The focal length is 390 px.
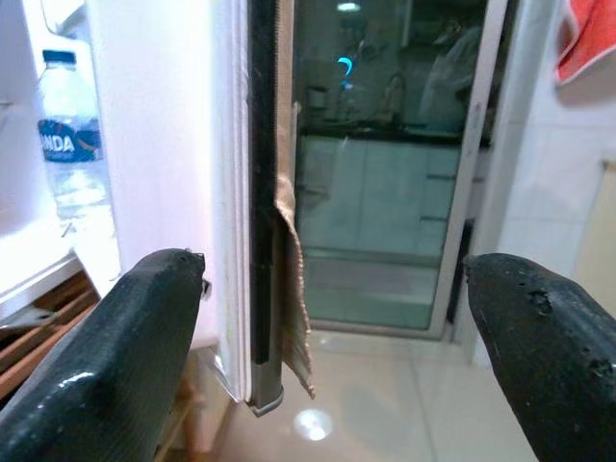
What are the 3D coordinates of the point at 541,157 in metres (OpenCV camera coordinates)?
(0.598, -0.178, 1.005)

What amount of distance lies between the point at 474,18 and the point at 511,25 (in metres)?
0.096

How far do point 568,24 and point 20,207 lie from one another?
1.139 meters

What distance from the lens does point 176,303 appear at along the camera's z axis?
0.258 ft

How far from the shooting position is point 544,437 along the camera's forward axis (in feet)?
0.229

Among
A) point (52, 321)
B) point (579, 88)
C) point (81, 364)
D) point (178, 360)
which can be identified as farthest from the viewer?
point (579, 88)

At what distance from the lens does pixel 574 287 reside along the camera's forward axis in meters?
0.071

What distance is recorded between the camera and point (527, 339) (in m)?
0.073

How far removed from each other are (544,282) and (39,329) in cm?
46.2

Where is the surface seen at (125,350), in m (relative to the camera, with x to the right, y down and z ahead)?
(-0.029, 0.020, 0.060)

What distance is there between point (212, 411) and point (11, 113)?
0.712 metres

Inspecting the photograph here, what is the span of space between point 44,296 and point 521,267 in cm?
50.4

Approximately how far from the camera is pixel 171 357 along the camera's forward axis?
75 mm

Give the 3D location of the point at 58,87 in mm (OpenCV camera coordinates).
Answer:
(-255, -140, 389)

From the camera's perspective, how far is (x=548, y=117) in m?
0.979

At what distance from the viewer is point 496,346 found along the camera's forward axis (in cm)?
8.4

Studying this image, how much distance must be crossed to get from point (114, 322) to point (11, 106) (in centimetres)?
52.7

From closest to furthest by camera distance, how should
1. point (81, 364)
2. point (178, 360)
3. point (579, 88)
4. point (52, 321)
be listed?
point (81, 364) → point (178, 360) → point (52, 321) → point (579, 88)

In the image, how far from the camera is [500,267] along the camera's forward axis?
3.43 inches

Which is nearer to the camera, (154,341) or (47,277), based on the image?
(154,341)

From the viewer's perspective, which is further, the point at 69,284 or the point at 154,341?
the point at 69,284

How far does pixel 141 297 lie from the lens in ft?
0.229

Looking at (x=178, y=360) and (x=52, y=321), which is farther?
(x=52, y=321)
